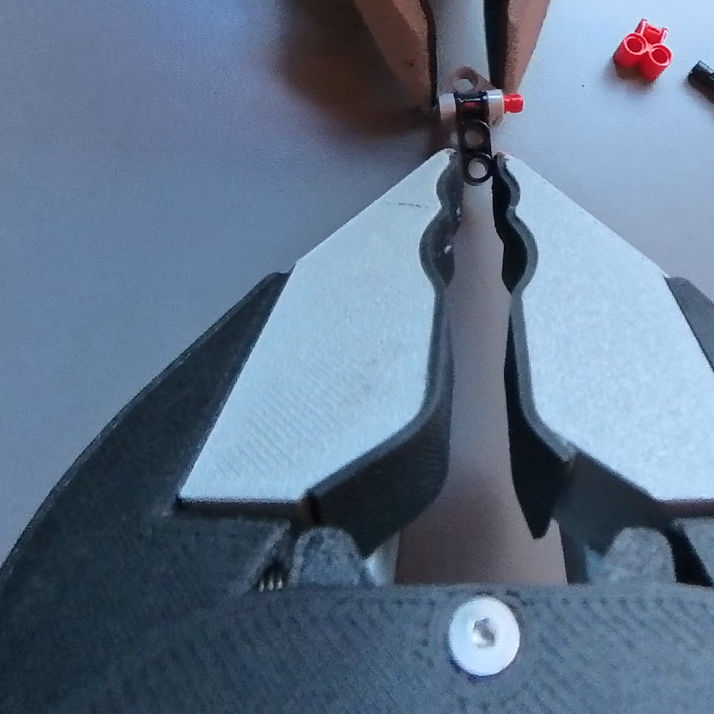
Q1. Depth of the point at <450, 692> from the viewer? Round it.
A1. ~5 centimetres

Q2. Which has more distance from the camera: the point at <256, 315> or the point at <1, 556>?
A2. the point at <1, 556>

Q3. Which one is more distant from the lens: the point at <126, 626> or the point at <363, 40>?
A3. the point at <363, 40>

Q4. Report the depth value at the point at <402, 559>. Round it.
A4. ~15 centimetres

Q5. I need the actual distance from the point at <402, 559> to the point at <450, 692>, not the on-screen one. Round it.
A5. ~10 centimetres

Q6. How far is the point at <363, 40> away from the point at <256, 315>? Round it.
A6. ~10 centimetres

